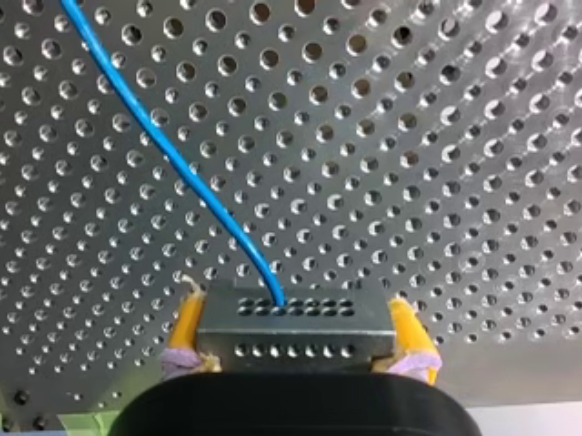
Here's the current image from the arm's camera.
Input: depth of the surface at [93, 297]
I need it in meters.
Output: 0.34 m
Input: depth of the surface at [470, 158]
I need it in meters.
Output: 0.27 m
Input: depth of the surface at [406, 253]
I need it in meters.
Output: 0.31 m
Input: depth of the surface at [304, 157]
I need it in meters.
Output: 0.28 m
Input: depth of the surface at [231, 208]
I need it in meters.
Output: 0.30 m
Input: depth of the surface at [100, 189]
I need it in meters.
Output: 0.30 m
